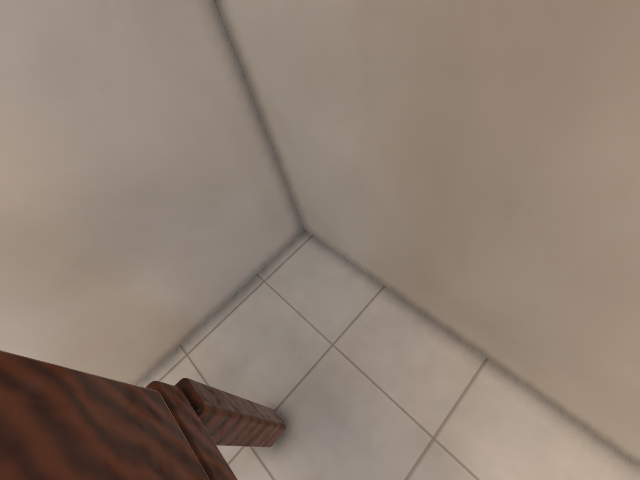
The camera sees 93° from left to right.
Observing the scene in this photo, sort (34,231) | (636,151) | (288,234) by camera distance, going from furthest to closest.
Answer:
(288,234) → (34,231) → (636,151)

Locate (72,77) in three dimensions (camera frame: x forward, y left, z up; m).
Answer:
(0.438, 0.356, 0.234)

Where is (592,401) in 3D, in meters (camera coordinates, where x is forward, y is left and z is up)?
(0.537, -0.481, -0.285)

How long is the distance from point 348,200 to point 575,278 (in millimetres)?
410

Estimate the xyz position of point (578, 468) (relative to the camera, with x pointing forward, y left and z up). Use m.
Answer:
(0.585, -0.497, -0.440)

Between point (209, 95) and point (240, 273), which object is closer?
point (209, 95)

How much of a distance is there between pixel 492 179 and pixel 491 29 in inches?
6.39

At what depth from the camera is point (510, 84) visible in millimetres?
282

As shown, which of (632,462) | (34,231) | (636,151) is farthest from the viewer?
(632,462)

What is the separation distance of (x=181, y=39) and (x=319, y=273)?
0.655m

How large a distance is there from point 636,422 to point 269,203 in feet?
2.782

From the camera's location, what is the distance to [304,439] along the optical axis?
0.698 meters

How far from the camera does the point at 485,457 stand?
0.620 metres

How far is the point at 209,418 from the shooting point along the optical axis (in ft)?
1.379

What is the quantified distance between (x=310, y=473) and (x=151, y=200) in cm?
66.9

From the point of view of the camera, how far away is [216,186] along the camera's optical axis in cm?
70.5

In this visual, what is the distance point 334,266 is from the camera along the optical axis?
94.1cm

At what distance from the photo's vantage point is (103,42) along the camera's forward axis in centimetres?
44.3

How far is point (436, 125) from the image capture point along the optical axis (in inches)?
14.61

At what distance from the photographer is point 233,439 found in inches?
20.39

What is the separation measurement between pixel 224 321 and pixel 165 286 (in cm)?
22.8

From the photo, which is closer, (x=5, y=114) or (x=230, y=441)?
(x=5, y=114)

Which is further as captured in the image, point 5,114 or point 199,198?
point 199,198
